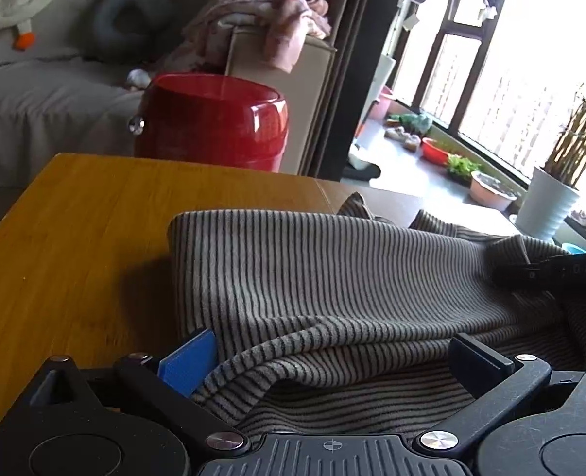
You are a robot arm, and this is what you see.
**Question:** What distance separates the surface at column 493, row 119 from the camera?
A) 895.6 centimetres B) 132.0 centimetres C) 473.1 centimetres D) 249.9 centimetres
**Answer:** D

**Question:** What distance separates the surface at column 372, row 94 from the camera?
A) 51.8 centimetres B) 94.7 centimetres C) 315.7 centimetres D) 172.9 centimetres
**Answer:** D

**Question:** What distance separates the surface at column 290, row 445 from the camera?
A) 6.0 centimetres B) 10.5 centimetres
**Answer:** A

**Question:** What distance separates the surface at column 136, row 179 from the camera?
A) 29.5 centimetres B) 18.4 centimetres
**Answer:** A

